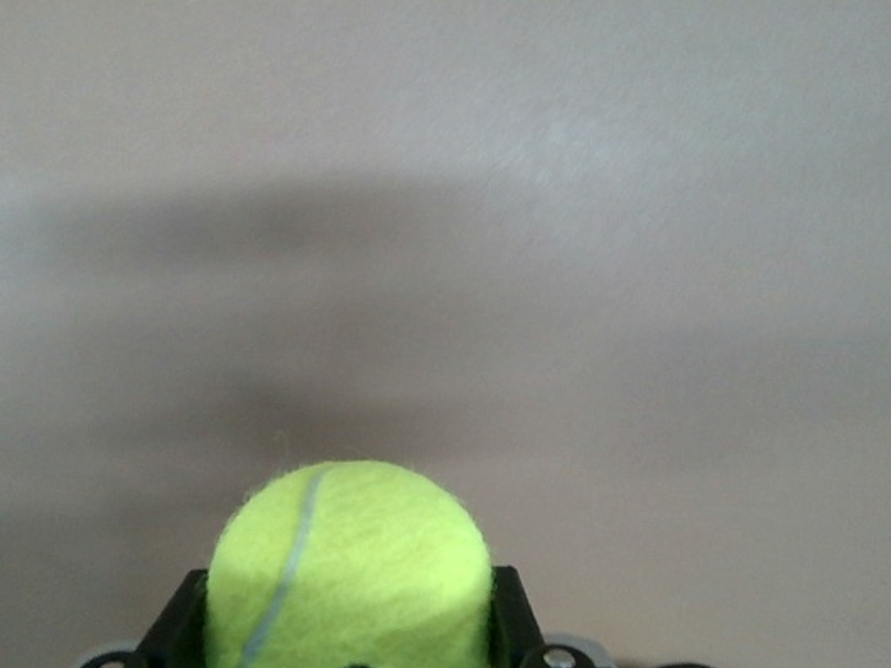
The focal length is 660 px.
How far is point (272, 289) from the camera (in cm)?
29.1
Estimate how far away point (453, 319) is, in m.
0.292
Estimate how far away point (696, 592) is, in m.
0.322
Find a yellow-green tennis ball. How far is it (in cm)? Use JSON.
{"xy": [351, 574], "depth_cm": 12.7}
